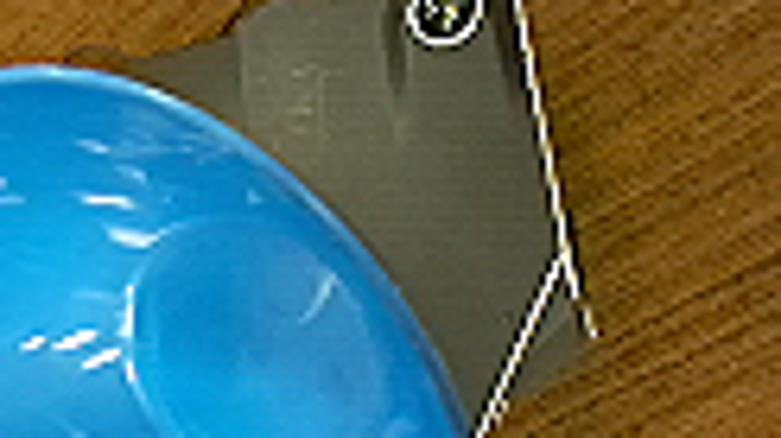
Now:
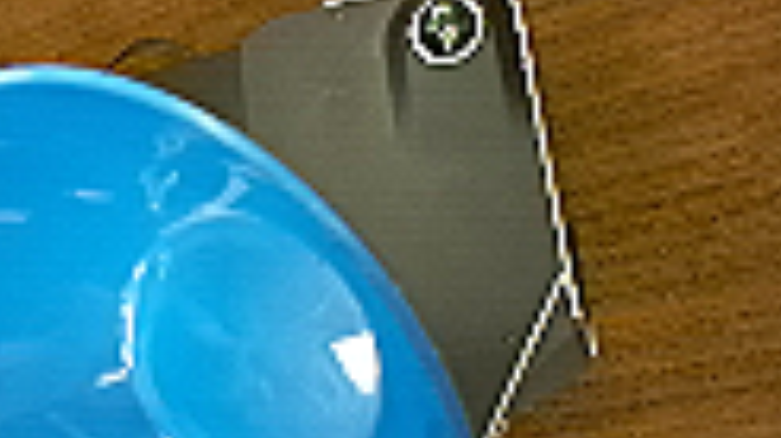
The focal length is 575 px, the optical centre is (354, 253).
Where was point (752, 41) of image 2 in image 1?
out of view
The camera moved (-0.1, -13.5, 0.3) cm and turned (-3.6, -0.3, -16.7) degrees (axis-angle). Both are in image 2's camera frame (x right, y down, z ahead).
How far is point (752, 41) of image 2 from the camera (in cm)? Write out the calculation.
In image 1: out of view, so can't triangulate
Depth: about 60.7 cm
